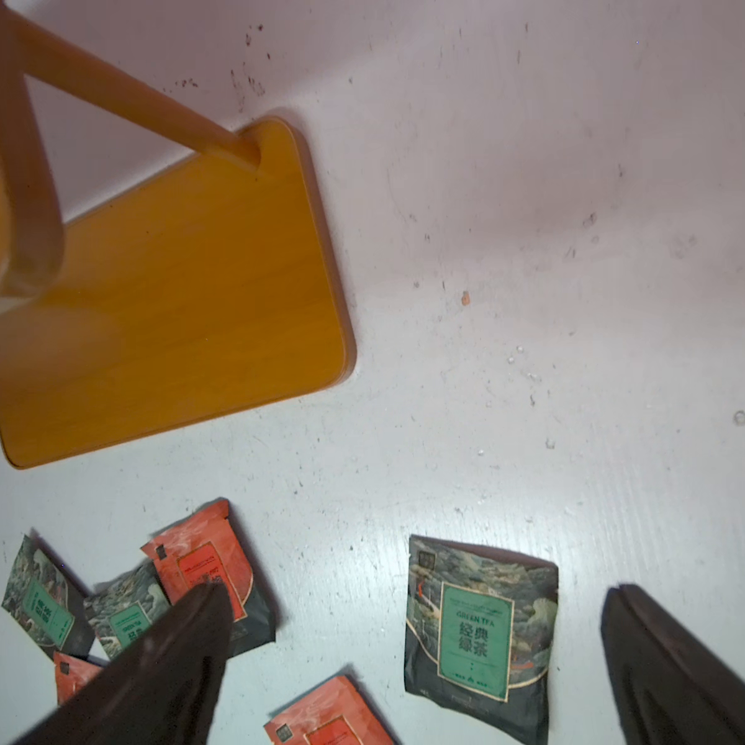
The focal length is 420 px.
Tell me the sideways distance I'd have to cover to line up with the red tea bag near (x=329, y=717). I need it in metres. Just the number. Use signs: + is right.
-0.058
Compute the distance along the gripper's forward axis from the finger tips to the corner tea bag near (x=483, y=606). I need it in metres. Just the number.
0.083
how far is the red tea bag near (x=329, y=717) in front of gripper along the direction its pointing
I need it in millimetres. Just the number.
76
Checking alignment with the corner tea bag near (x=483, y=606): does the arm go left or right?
right
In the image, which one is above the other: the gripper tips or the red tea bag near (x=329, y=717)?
The gripper tips.
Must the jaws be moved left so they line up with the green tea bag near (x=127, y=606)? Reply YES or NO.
YES.
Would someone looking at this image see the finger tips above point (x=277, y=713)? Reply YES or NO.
YES.
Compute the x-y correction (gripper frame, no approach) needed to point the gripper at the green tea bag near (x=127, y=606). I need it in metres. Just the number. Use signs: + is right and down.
-0.207, 0.177
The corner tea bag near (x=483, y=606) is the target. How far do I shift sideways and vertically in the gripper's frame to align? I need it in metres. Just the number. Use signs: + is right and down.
0.030, 0.113
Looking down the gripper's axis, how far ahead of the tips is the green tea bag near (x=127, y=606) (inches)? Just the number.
5.0
